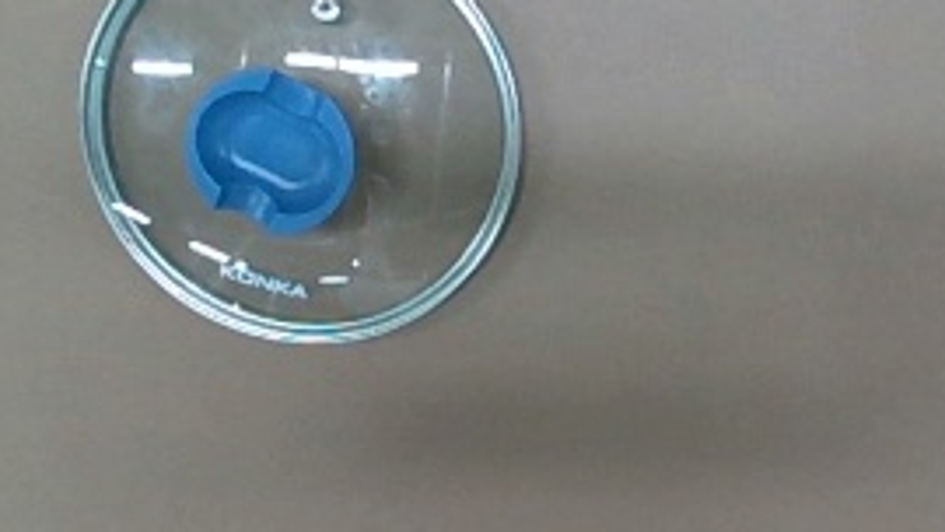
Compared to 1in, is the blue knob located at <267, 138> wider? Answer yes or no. yes
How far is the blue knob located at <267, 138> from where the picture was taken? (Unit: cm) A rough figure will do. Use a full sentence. The camera is separated from the blue knob located at <267, 138> by 48cm.
